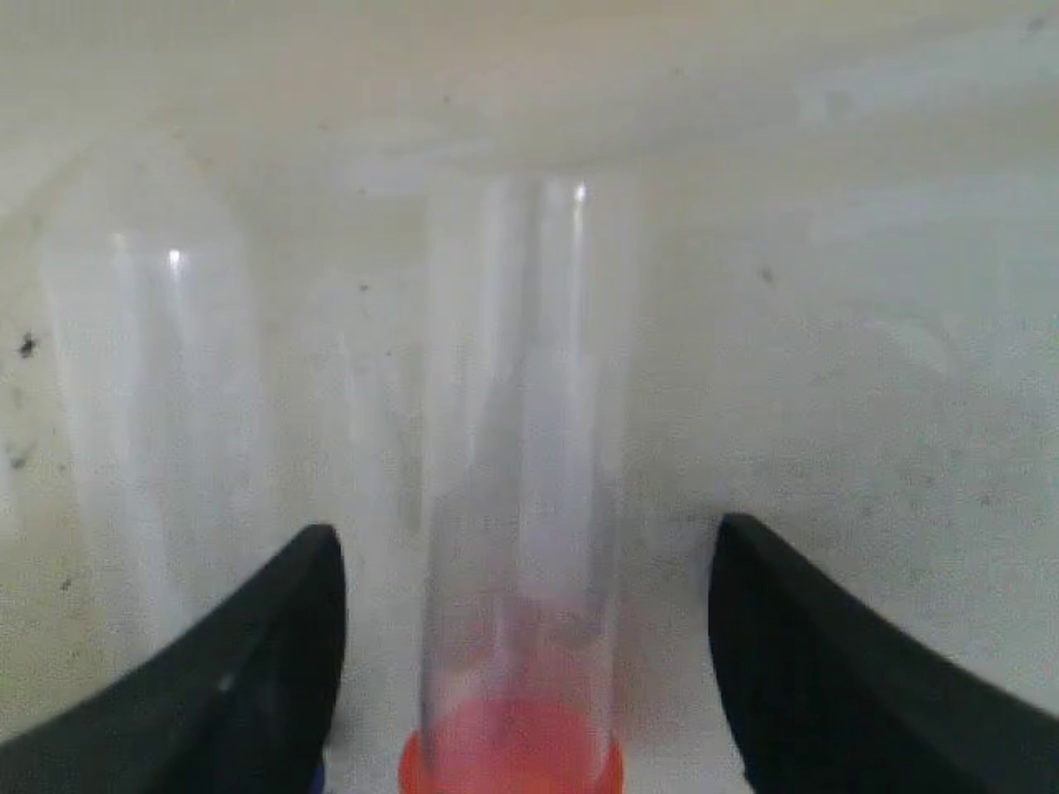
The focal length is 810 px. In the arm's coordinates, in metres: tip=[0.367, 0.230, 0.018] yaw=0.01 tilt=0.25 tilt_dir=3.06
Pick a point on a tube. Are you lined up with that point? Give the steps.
Tube: at (522, 416)
Spot straight below the gripper: (534, 551)
Error right in the picture ≈ -0.003 m
Error up in the picture ≈ 0.022 m
Picture right, in the arm's axes = (cos(yaw), sin(yaw)) = (cos(0.01), sin(0.01)) = (1.000, 0.010)
Picture up, in the arm's axes = (-sin(yaw), cos(yaw)) = (-0.010, 1.000)
Move = error right * picture right + error up * picture up = -0.003 * (1.000, 0.010) + 0.022 * (-0.010, 1.000) = (-0.003, 0.022) m
Target = tip + move = (0.367, 0.230) + (-0.003, 0.022) = (0.364, 0.252) m
Length of the move = sqrt((-0.003)^2 + 0.022^2) = 0.022 m
Lined up (within 0.02 m)? 0.022 >= 0.02, so no
